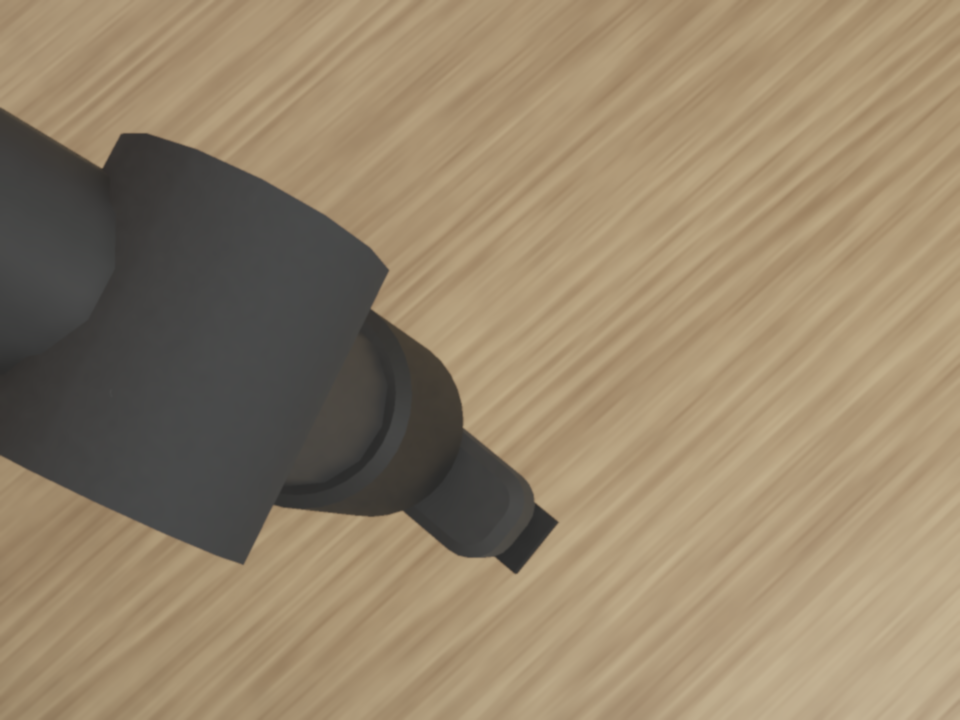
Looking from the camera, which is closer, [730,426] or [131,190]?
[131,190]

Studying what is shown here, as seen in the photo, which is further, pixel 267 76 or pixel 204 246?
pixel 267 76

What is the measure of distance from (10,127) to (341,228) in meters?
0.056

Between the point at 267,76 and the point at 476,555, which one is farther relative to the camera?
the point at 267,76

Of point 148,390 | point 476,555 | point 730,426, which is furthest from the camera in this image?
point 730,426

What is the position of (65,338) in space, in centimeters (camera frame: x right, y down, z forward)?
(-6.6, -0.3, 22.6)

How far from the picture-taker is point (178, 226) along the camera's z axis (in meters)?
0.226

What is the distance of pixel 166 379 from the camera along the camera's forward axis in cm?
22.2

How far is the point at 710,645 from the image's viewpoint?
603 millimetres

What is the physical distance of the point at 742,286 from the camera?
0.630 m

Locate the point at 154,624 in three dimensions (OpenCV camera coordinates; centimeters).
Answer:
(-14.0, 11.4, 60.5)

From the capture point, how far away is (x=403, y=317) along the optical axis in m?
0.628

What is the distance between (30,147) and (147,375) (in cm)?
4.4

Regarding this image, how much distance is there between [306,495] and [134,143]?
0.104 metres

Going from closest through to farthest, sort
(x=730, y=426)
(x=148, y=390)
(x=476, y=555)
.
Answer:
(x=148, y=390), (x=476, y=555), (x=730, y=426)

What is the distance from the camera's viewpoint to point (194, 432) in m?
0.224

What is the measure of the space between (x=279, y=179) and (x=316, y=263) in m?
0.416

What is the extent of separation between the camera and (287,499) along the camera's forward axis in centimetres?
31.6

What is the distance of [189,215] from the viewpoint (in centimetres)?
22.6

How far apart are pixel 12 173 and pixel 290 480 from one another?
0.327 ft

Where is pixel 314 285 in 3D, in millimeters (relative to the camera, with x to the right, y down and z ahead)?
(-27, -12, 233)

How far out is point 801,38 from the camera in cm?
65.0
